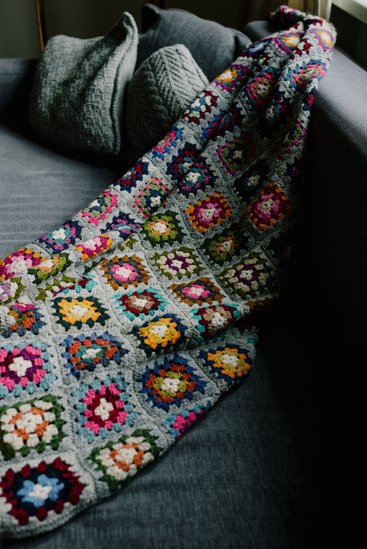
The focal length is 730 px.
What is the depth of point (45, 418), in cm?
168.9
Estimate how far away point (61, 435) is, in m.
1.673
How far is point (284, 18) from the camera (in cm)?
247.8
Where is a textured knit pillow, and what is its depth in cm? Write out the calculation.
Location: (84, 89)
Endpoints: (59, 145), (125, 12)
Apparent span = sqrt((125 - 59)^2 + (145 - 12)^2) = 148 px
Actual span: about 50.0 cm
Distance = focal length * actual span / apparent span = 730 * 50.0 / 148 = 246.6 cm
